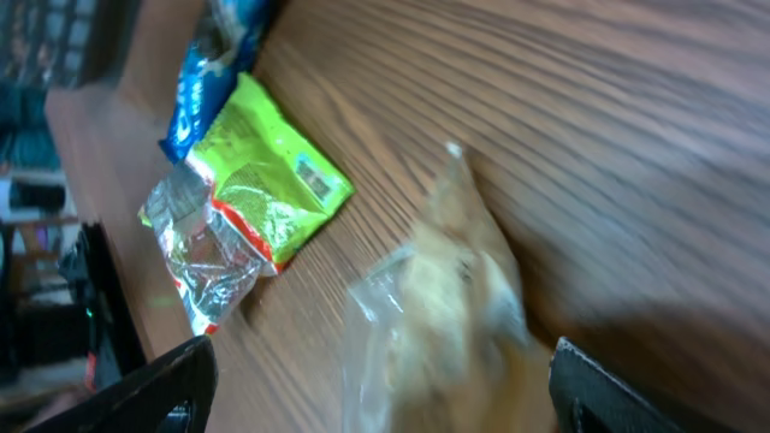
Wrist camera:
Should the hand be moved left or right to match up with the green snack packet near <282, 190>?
left
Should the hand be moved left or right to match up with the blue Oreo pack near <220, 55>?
left
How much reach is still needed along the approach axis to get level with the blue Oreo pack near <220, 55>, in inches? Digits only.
10
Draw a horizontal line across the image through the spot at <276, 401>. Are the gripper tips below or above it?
above
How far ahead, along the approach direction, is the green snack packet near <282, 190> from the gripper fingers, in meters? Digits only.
0.17
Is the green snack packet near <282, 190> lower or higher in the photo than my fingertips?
higher
